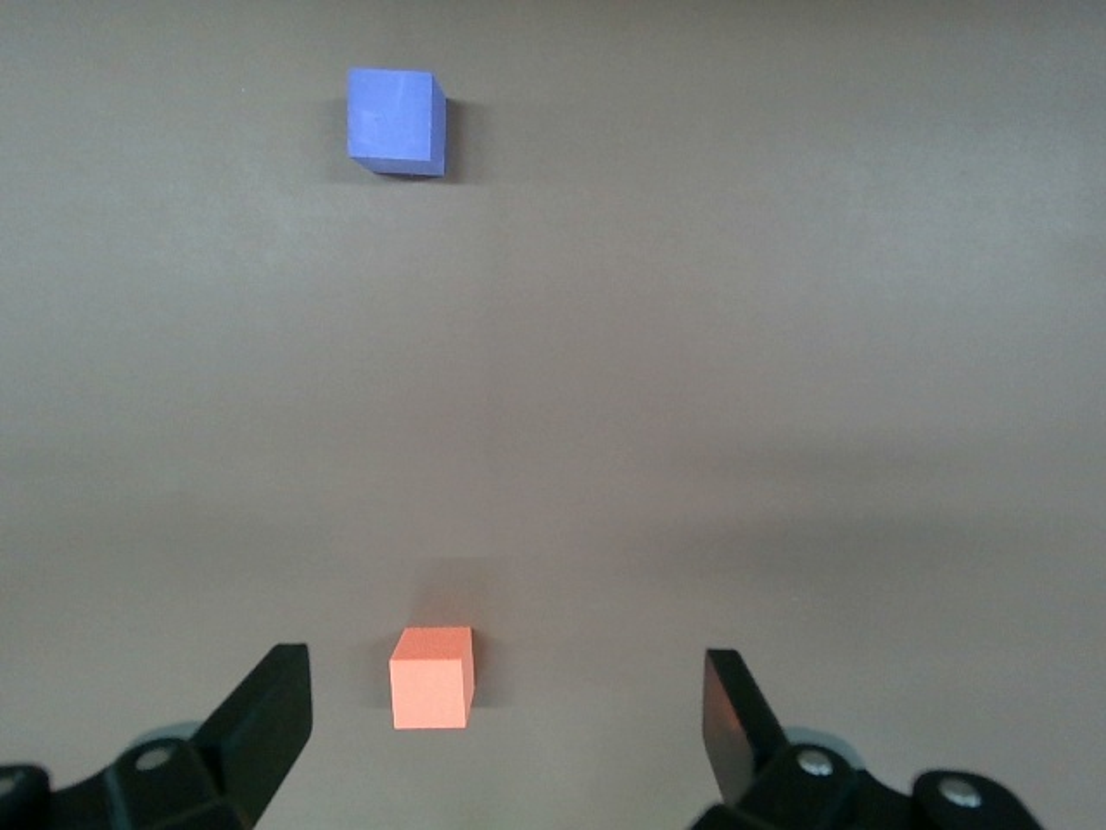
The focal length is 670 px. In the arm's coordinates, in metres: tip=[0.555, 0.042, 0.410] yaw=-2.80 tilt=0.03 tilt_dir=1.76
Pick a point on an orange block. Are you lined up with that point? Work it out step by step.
Orange block: at (432, 673)
Spot straight below the gripper: (542, 416)
Gap right in the image ~ -0.093 m
Gap up in the image ~ -0.206 m
Image right, in the arm's axes = (cos(yaw), sin(yaw)) = (cos(-2.80), sin(-2.80)) = (-0.942, -0.335)
Image up, in the arm's axes = (-sin(yaw), cos(yaw)) = (0.335, -0.942)
Move = gap right * image right + gap up * image up = -0.093 * (-0.942, -0.335) + (-0.206) * (0.335, -0.942) = (0.019, 0.225) m
Goal = tip + move = (0.555, 0.042) + (0.019, 0.225) = (0.574, 0.267) m
Distance to move = sqrt(0.019**2 + 0.225**2) = 0.226 m
Lined up (within 0.02 m)? 0.226 >= 0.02, so no
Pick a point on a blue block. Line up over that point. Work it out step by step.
Blue block: at (398, 104)
Spot straight below the gripper: (542, 416)
Gap right in the image ~ -0.097 m
Gap up in the image ~ 0.233 m
Image right, in the arm's axes = (cos(yaw), sin(yaw)) = (cos(-2.80), sin(-2.80)) = (-0.942, -0.335)
Image up, in the arm's axes = (-sin(yaw), cos(yaw)) = (0.335, -0.942)
Move = gap right * image right + gap up * image up = -0.097 * (-0.942, -0.335) + 0.233 * (0.335, -0.942) = (0.169, -0.187) m
Goal = tip + move = (0.555, 0.042) + (0.169, -0.187) = (0.724, -0.145) m
Distance to move = sqrt(0.169**2 + (-0.187)**2) = 0.252 m
Lined up already (within 0.02 m)? 0.252 >= 0.02, so no
